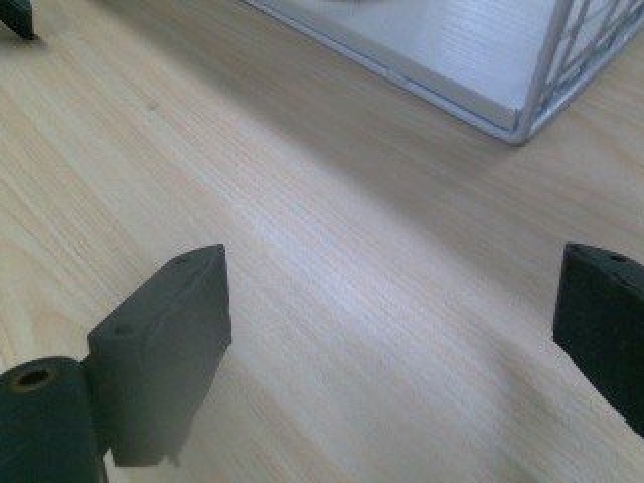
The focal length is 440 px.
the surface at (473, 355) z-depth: 12.2 cm
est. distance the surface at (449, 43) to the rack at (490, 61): 2.0 cm
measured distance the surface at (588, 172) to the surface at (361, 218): 8.3 cm
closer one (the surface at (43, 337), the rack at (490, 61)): the surface at (43, 337)
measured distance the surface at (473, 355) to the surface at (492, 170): 7.0 cm
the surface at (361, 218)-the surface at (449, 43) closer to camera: the surface at (361, 218)
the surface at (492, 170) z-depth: 15.6 cm
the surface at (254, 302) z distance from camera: 14.1 cm
